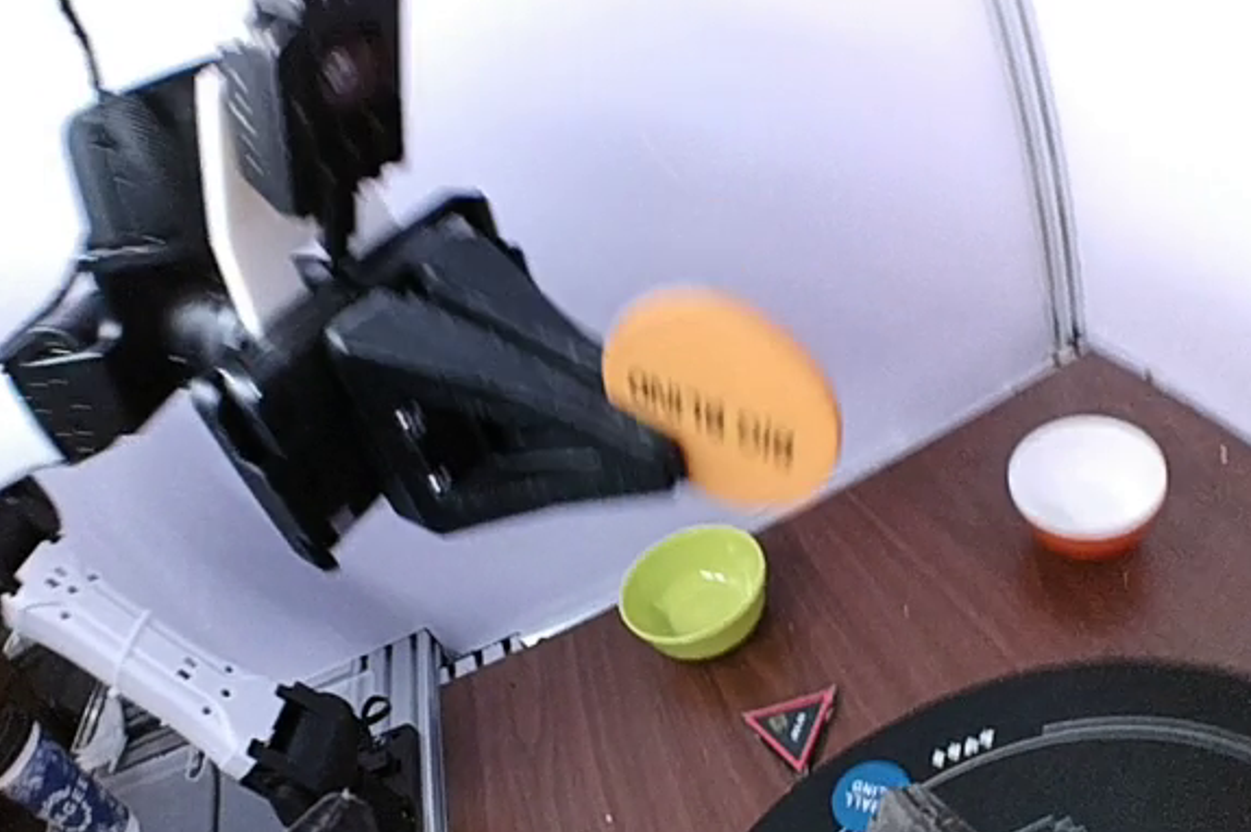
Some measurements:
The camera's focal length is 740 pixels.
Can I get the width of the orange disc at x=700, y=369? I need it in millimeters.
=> 45 mm
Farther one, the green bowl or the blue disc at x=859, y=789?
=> The green bowl
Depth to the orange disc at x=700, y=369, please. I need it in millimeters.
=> 127 mm
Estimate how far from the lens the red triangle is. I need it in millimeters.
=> 451 mm
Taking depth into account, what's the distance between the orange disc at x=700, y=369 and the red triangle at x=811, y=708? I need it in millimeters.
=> 392 mm
